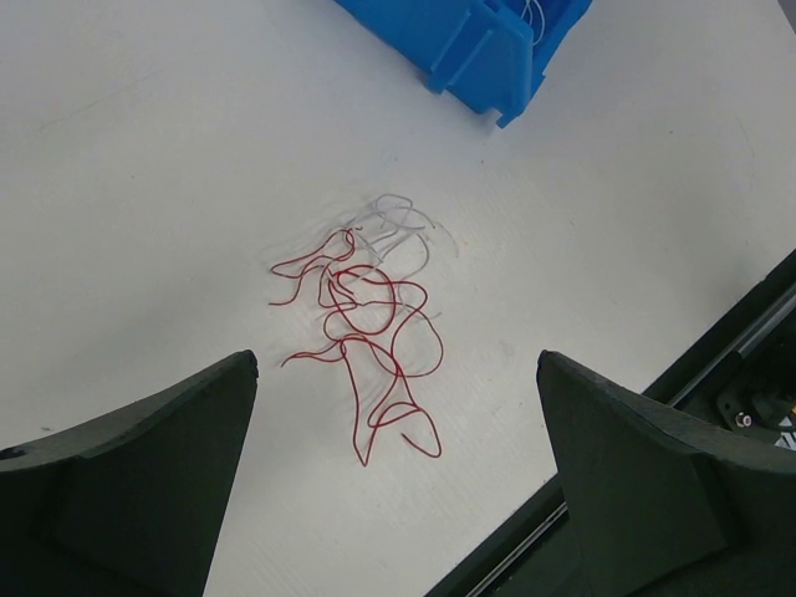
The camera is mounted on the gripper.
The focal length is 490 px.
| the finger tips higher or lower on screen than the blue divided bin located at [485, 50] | lower |
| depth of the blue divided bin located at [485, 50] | 34 cm |
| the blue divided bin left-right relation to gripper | right |
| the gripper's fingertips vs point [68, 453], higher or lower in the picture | higher |
